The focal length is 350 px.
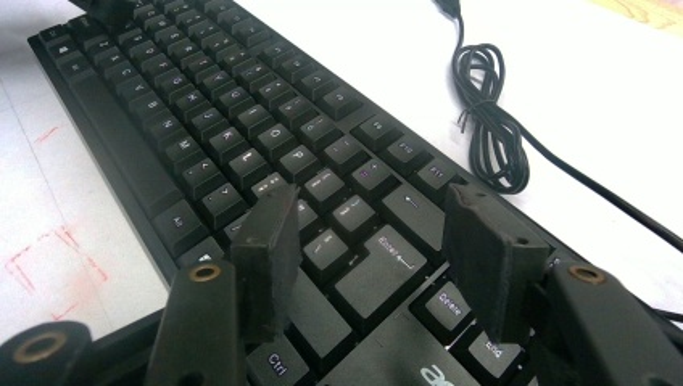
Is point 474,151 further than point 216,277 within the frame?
Yes

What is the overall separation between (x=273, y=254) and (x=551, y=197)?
155 millimetres

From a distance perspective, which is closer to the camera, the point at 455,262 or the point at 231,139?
the point at 455,262

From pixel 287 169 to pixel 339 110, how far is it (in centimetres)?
4.4

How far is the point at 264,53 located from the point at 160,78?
0.06 m

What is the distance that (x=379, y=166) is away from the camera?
157mm

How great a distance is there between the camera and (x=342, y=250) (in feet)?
0.45

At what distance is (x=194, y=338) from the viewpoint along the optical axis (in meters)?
0.05

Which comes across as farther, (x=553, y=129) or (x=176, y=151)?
(x=553, y=129)

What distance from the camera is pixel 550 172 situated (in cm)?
18.0

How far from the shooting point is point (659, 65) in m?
0.24

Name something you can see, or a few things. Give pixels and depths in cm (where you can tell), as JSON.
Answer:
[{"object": "cable coil", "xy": [487, 121]}, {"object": "keyboard", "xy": [200, 103], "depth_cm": 18.5}]

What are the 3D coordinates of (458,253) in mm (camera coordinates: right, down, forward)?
(31, 16, 92)

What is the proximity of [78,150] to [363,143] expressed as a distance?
0.16 m

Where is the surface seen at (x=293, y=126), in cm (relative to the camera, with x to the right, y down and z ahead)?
(-2.3, -3.3, 17.5)

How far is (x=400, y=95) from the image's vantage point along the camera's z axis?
0.22 metres

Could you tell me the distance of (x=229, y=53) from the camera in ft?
0.69

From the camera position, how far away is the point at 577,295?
60mm
